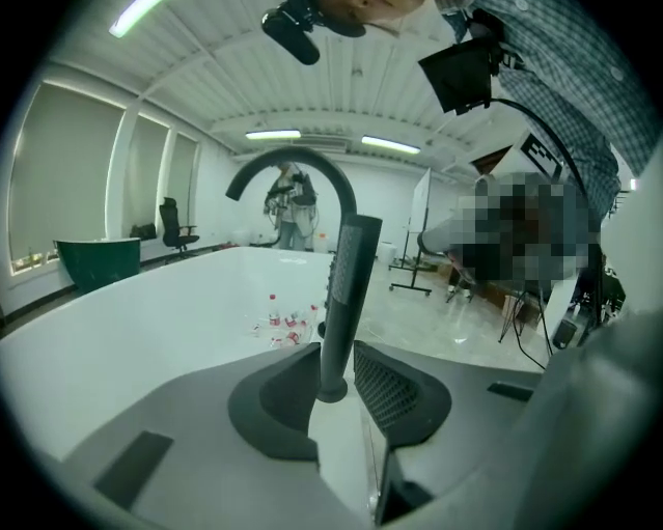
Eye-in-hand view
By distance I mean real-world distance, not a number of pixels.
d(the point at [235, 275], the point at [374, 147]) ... 14 ft
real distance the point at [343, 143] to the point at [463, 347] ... 14 ft
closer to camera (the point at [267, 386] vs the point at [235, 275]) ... the point at [267, 386]
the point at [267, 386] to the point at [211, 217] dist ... 16 ft
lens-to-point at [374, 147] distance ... 11 ft
